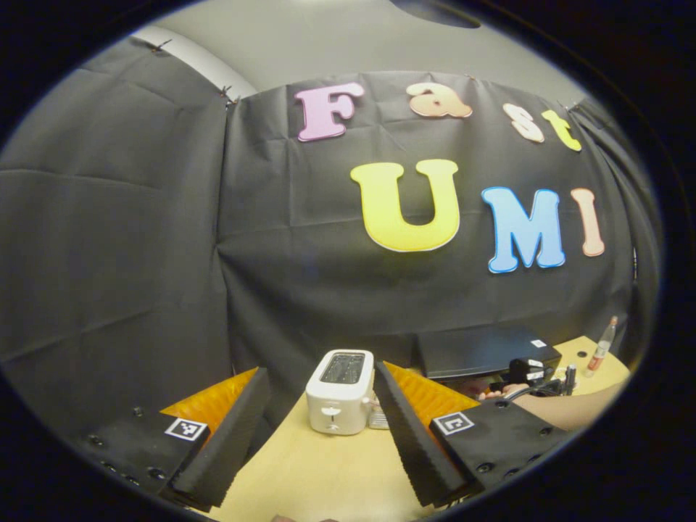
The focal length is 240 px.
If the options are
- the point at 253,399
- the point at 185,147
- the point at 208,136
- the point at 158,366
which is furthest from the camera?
the point at 208,136

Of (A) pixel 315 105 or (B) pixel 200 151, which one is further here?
(A) pixel 315 105

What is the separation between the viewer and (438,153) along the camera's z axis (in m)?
0.690

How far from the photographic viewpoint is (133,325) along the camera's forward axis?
1.228 feet

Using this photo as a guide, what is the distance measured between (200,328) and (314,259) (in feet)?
1.521

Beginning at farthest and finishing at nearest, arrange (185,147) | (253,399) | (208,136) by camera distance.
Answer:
(208,136), (185,147), (253,399)

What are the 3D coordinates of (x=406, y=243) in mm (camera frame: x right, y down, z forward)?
(182, -62, 701)

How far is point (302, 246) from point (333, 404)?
0.548m

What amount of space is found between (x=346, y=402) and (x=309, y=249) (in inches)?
21.10

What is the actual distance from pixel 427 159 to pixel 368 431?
921 millimetres

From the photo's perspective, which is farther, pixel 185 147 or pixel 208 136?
pixel 208 136

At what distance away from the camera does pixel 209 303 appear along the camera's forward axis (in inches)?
26.22

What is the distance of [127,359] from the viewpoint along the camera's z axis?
32.7 centimetres

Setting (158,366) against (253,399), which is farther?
(158,366)

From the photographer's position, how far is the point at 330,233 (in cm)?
74.4

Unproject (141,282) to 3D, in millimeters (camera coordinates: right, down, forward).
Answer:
(-527, 62, 420)

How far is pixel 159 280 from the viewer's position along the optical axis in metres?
0.478

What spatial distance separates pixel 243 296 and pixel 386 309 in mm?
519

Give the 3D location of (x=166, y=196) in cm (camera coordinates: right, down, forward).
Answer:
(-53.0, -22.5, 50.9)

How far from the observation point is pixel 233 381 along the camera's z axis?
4.30 inches

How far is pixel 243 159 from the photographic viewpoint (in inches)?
30.63

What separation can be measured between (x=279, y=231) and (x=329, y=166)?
31.7 centimetres

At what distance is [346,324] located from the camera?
29.57 inches
